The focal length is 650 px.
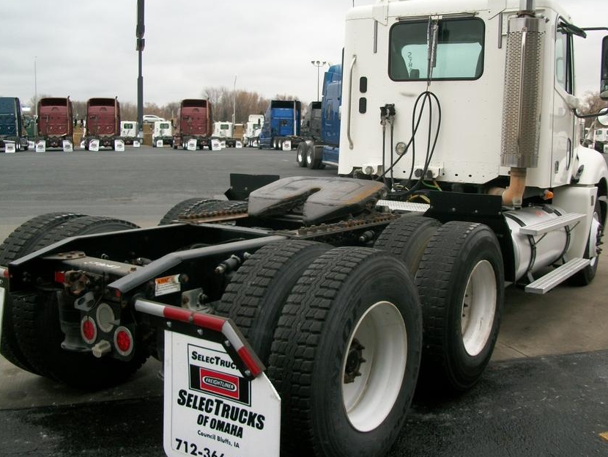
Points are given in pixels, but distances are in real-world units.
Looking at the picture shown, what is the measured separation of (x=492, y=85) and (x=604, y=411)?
2968mm

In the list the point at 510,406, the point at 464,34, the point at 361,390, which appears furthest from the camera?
the point at 464,34

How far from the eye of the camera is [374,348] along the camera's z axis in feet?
11.0

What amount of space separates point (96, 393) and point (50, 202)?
10.5 meters

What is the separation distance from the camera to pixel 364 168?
6359 mm

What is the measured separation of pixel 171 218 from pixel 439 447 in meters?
2.70

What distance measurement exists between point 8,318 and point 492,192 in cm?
417

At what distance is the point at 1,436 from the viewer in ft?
11.5

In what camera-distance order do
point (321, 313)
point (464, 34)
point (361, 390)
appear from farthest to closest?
1. point (464, 34)
2. point (361, 390)
3. point (321, 313)

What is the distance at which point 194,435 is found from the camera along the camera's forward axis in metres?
2.58

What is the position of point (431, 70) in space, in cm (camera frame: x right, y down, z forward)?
(118, -145, 593)

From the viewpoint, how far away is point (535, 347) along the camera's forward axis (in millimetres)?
5154

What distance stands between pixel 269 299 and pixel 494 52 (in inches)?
151

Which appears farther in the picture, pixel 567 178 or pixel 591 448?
pixel 567 178

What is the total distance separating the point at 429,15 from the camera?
5.90m

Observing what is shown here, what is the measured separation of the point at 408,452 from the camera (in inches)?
132

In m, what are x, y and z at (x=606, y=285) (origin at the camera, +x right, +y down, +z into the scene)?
(3.46, 0.65, 7.32)

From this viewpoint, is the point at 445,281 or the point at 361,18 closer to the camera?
the point at 445,281

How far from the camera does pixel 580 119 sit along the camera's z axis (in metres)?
6.71

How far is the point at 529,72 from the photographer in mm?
5399

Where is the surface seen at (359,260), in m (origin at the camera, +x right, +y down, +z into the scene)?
(0.26, 0.15, 3.00)

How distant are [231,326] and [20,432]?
187cm

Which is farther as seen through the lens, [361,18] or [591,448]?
[361,18]
